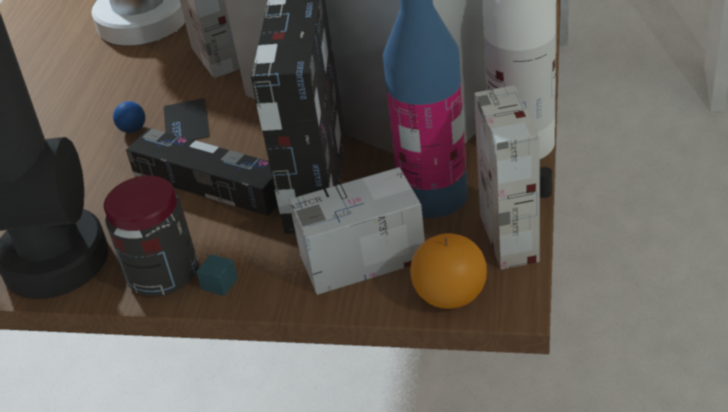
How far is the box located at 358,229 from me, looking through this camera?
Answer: About 103.7 centimeters from the camera.
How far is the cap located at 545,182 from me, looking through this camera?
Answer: About 113.3 centimeters from the camera.
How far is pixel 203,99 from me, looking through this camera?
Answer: About 136.2 centimeters from the camera.
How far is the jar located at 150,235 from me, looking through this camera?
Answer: About 103.8 centimeters from the camera.
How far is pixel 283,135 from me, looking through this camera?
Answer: About 106.0 centimeters from the camera.
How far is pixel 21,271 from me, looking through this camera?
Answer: About 109.8 centimeters from the camera.
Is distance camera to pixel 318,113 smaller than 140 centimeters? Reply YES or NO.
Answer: YES.
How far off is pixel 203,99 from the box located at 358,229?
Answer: roughly 41.4 centimeters
